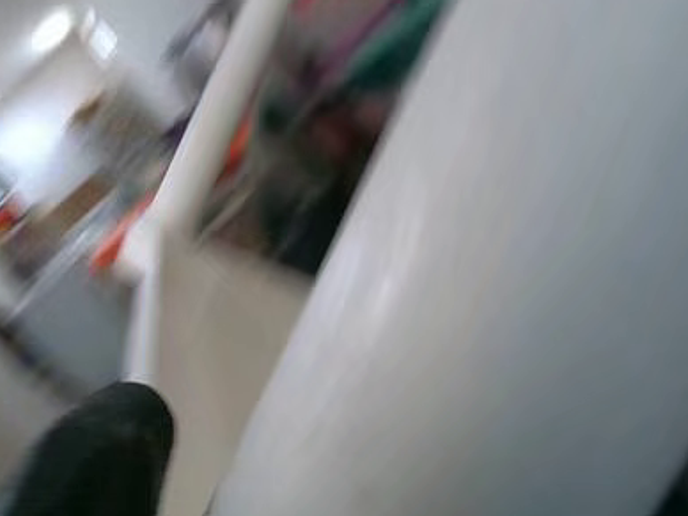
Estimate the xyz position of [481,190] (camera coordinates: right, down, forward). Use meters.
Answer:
(0.011, -0.005, 0.060)

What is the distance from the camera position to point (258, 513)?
2.33 inches

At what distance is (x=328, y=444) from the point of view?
57 millimetres

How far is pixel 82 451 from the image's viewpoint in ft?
0.231

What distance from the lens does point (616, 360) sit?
5.8 cm

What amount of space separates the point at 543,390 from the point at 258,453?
2.5 centimetres

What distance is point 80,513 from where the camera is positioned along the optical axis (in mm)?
65

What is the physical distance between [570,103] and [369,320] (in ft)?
0.075

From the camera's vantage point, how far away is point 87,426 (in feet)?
0.246

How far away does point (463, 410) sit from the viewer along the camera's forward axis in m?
0.056

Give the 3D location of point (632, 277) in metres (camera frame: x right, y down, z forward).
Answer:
(0.022, 0.002, 0.057)

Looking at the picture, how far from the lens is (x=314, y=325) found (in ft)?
0.206

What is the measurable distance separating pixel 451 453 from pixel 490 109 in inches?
1.11

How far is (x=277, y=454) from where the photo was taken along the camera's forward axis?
60 millimetres

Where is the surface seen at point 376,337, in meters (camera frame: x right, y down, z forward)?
(0.003, 0.006, 0.057)

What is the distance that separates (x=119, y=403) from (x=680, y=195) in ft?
0.204
